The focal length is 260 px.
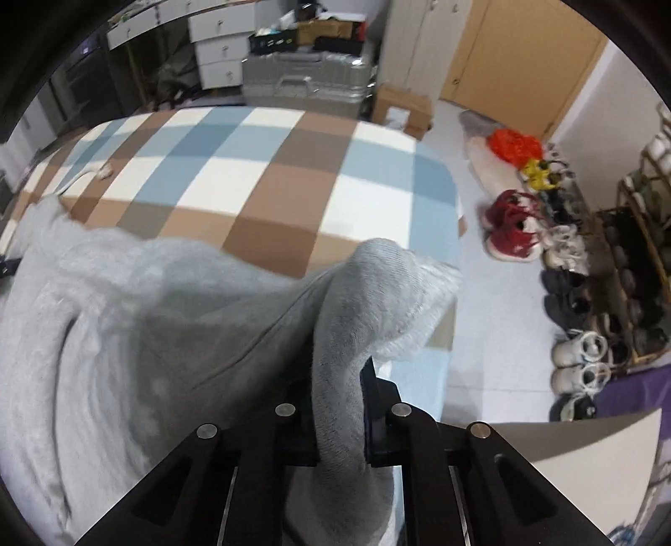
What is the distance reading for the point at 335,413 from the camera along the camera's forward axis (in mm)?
72

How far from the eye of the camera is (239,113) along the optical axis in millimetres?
227

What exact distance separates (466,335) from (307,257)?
0.574 meters

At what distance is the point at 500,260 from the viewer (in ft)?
2.339

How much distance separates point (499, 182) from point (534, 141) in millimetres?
459

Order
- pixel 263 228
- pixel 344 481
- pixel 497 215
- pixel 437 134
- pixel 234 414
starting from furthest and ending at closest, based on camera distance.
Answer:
pixel 437 134 → pixel 497 215 → pixel 263 228 → pixel 234 414 → pixel 344 481

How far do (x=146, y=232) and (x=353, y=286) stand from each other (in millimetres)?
185

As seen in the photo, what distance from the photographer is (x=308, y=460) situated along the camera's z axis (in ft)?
0.207

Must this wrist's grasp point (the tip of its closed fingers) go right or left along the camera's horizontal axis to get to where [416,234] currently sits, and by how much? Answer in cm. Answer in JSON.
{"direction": "right", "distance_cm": 5.0}

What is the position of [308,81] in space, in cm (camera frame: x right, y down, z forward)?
(-11.9, -69.7, 64.9)

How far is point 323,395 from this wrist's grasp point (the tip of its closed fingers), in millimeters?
54

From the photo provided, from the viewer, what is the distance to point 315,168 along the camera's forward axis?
197 mm

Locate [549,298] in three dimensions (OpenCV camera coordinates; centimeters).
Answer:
(69.6, 2.7, 67.2)

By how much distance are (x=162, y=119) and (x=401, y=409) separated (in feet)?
1.302

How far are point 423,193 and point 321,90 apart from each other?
789 mm

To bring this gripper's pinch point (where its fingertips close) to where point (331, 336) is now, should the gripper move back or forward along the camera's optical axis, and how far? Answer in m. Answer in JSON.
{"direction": "back", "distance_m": 0.042}

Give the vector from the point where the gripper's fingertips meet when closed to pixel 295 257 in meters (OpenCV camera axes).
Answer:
(-0.032, -0.058, 0.036)

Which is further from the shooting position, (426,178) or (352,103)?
(352,103)

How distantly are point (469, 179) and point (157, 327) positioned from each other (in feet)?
3.386

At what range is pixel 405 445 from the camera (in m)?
0.063

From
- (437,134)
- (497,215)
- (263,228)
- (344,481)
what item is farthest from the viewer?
(437,134)

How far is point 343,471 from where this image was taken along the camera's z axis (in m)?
0.064

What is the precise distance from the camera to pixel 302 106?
2.466 ft

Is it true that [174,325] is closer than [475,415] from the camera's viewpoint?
Yes

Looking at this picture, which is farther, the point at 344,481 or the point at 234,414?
the point at 234,414

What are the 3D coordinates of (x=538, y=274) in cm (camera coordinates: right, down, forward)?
(68.5, -5.5, 71.9)

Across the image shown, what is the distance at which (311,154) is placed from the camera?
20.3 centimetres
